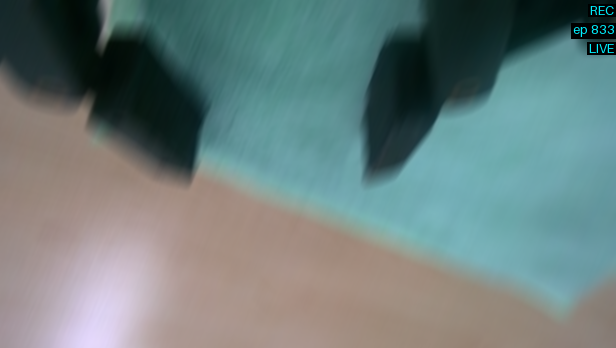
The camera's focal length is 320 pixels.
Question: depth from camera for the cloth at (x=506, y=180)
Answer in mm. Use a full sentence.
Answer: From the lens, the cloth at (x=506, y=180) is about 133 millimetres away.

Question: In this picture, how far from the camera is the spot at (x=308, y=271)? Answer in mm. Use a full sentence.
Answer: The distance from the camera to the spot at (x=308, y=271) comes out to 157 millimetres.

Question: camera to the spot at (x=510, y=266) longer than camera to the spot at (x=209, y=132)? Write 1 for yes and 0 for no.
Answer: 1

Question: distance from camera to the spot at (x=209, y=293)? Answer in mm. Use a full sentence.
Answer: The spot at (x=209, y=293) has a depth from the camera of 162 millimetres.

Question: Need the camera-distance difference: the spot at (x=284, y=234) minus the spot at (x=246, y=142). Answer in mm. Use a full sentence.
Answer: The camera's distance to the spot at (x=284, y=234) is greater than its distance to the spot at (x=246, y=142) by 25 millimetres.

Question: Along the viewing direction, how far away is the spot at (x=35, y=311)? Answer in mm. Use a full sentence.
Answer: The spot at (x=35, y=311) sits 162 millimetres from the camera.

